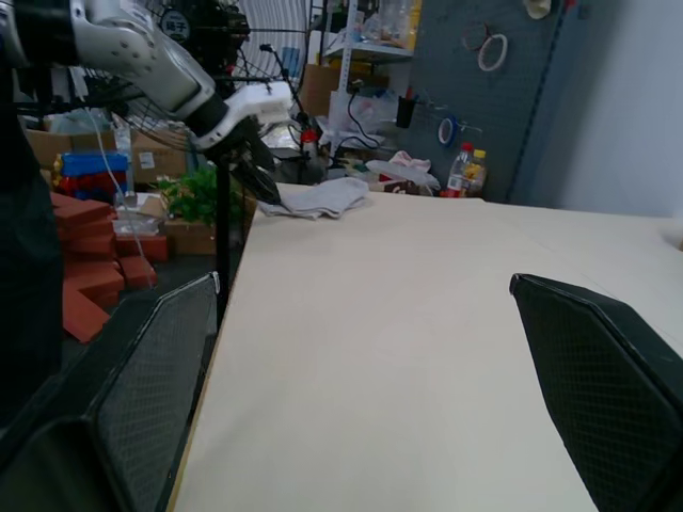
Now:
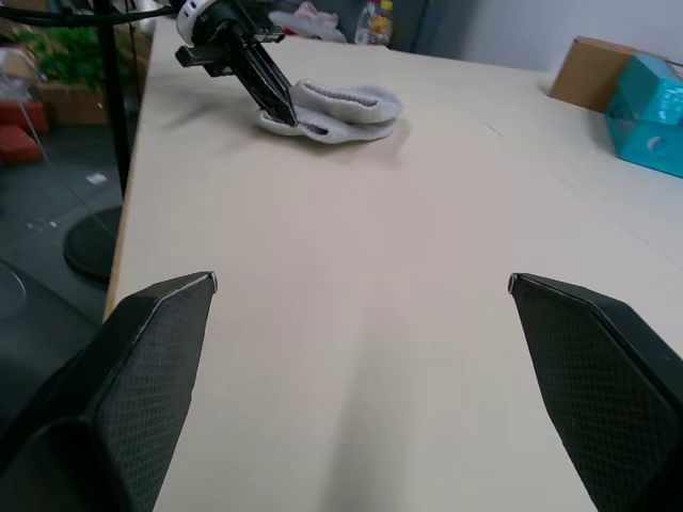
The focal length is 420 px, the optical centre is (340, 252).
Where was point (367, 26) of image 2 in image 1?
[460, 172]
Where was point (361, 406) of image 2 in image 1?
out of view
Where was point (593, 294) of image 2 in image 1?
on the gripper
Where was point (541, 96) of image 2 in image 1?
[669, 253]
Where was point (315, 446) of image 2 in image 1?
out of view
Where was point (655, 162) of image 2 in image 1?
out of view
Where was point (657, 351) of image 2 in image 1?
on the gripper
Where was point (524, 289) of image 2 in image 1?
on the gripper
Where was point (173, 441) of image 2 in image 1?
on the gripper
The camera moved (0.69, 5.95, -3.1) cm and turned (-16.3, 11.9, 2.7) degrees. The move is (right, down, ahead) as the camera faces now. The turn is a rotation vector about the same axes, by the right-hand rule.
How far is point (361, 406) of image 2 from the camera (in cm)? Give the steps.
In image 1: out of view, so can't triangulate
Depth: about 17.0 cm
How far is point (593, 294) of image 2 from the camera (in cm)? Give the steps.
In image 1: it moves with the camera, so can't triangulate
Depth: about 7.5 cm
